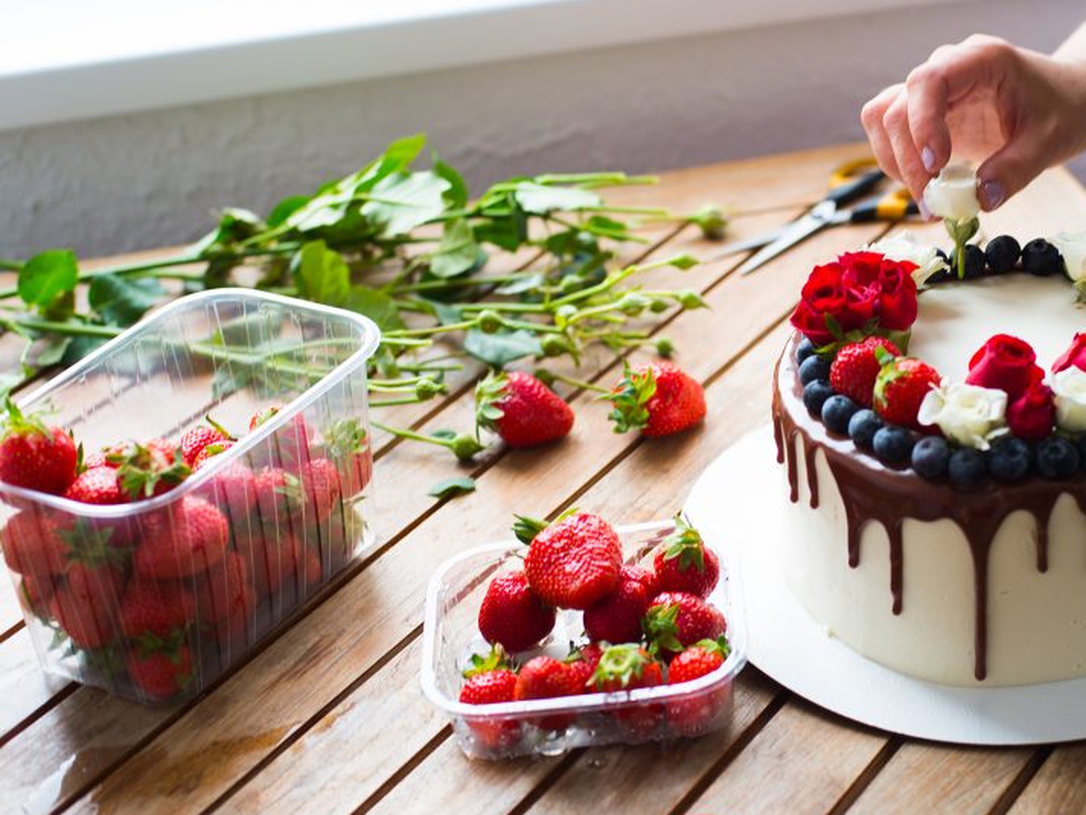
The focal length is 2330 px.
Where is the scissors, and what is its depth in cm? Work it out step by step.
Location: (830, 214)
Edge pixels: (712, 256), (903, 188)
Span in the image = sqrt((903 - 712)**2 + (256 - 188)**2) = 203 px
True span ~ 12.0 cm
Distance from the camera = focal length * true span / span in the image = 2330 * 12.0 / 203 = 137.7 cm
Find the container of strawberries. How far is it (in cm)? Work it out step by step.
Location: (584, 637)
Edge pixels: (425, 655), (739, 619)
Span in the image = sqrt((739 - 425)**2 + (655 - 619)**2) = 316 px
True span ~ 13.4 cm
Distance from the camera = focal length * true span / span in the image = 2330 * 13.4 / 316 = 98.8 cm
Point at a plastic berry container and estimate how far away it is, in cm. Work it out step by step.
Location: (568, 632)
Edge pixels: (425, 651), (730, 686)
Span in the image = sqrt((730 - 425)**2 + (686 - 651)**2) = 307 px
True span ~ 12.7 cm
Distance from the camera = focal length * true span / span in the image = 2330 * 12.7 / 307 = 96.4 cm
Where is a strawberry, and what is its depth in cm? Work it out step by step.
Location: (521, 410)
Edge pixels: (477, 393), (573, 427)
Span in the image = sqrt((573 - 477)**2 + (427 - 393)**2) = 102 px
True span ~ 5.0 cm
Distance from the camera = focal length * true span / span in the image = 2330 * 5.0 / 102 = 114.2 cm
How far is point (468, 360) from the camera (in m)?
1.249
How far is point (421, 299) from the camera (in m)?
1.287
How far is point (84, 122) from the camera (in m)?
1.461
